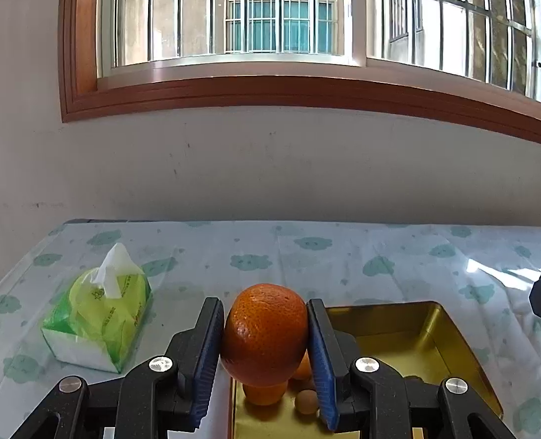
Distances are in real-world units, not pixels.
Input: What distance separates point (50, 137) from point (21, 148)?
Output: Around 15.0 centimetres
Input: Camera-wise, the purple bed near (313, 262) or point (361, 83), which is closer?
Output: Not visible
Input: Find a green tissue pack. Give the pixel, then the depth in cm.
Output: (97, 320), 27.0 centimetres
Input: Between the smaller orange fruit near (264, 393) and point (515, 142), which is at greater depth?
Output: Point (515, 142)
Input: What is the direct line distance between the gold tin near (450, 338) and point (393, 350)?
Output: Around 6.9 centimetres
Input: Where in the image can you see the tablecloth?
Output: (311, 258)
